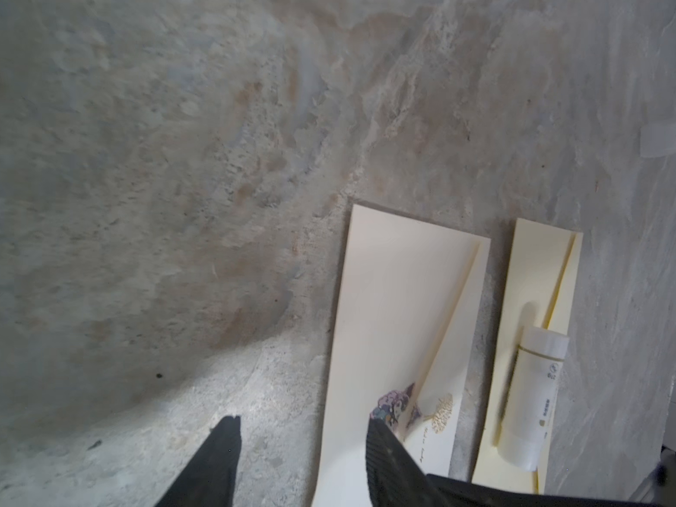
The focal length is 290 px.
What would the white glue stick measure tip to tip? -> I make the white glue stick about 9.2 centimetres.
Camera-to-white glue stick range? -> Estimated at 19.7 centimetres.
